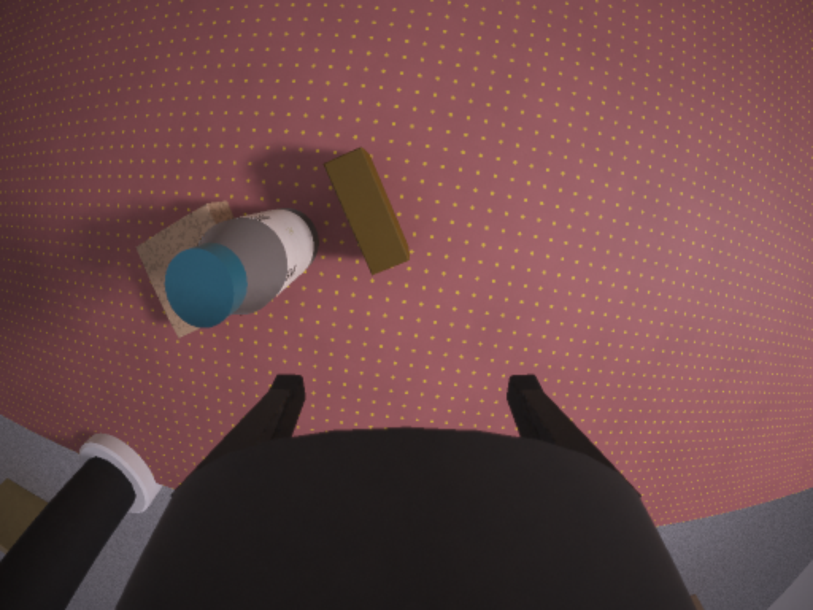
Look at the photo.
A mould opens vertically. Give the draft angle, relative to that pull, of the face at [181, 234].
roughly 90 deg
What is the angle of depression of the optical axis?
roughly 73 deg
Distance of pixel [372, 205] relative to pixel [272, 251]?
roughly 0.056 m
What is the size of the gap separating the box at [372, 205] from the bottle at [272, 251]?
roughly 0.027 m
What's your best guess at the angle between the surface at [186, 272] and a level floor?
roughly 0 deg
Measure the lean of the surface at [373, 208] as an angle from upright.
roughly 90 deg
